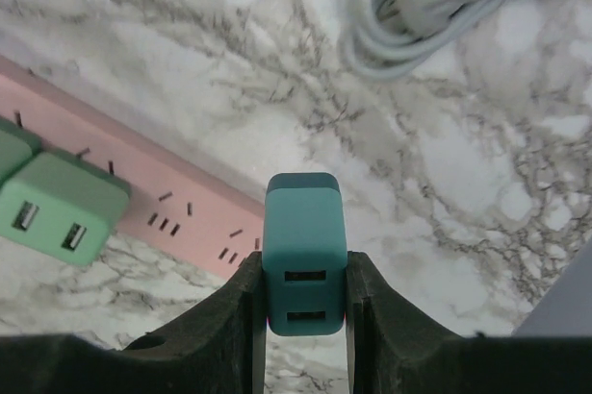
If two balls were rolled at equal speed straight from the camera, one to the teal two-port plug and one to the long pink power strip, which object would be hit later, the long pink power strip or the teal two-port plug? Answer: the long pink power strip
Would it be incorrect to say the teal two-port plug sits farther from the lens than the long pink power strip? Answer: yes
If you covered the half of the photo that does show the long pink power strip, which half would stay visible, right or left? Answer: right
Asked which side of the long pink power strip the teal two-port plug is on, which answer would be the truth, right or left? Answer: right
